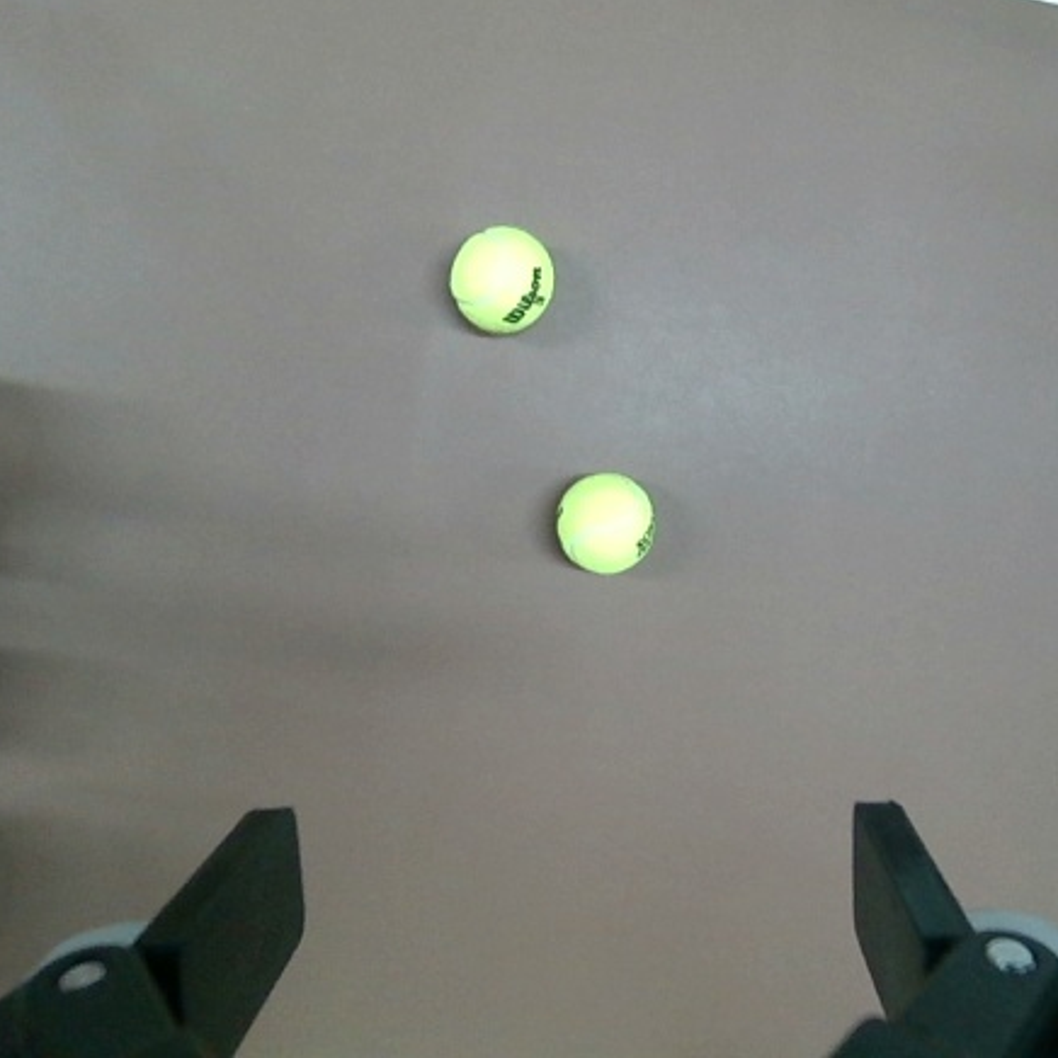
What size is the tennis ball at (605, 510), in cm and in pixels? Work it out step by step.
True size ≈ 6.6 cm
Edges: (605, 474), (605, 573)
Apparent size = 573 - 474 = 99 px
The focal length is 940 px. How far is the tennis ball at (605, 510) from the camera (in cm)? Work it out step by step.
Distance from the camera = focal length * true size / apparent size = 940 * 6.6 / 99 = 62.7 cm
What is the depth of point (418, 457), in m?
0.658
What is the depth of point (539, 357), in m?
0.664
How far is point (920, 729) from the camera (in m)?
0.719
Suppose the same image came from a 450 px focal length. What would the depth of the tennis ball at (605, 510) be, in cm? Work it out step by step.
Distance from the camera = focal length * true size / apparent size = 450 * 6.6 / 99 = 30.0 cm
